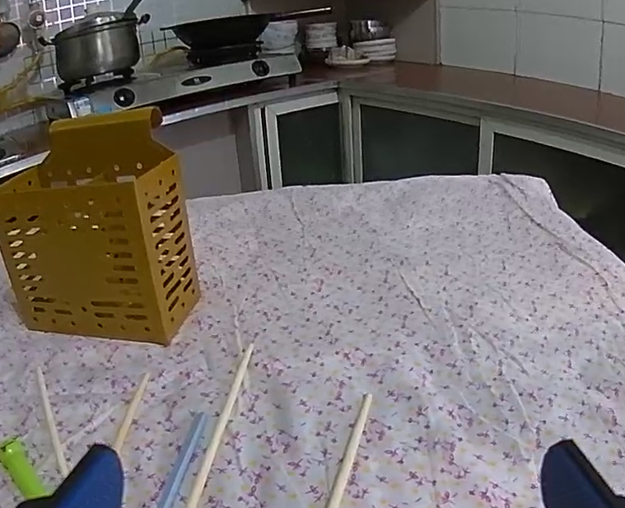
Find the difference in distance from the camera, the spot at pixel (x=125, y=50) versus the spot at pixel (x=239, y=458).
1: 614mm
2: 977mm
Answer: 2: 977mm
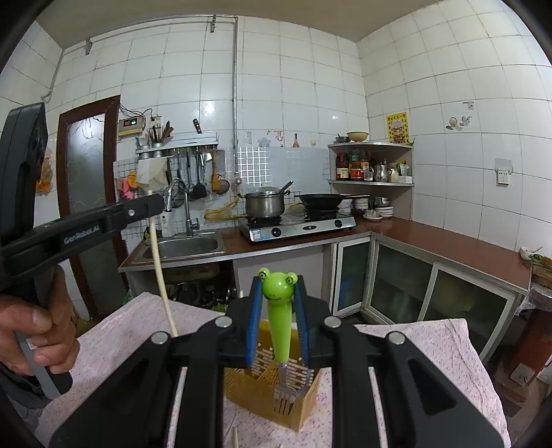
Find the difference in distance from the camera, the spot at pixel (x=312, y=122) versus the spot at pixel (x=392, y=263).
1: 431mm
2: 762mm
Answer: 1: 431mm
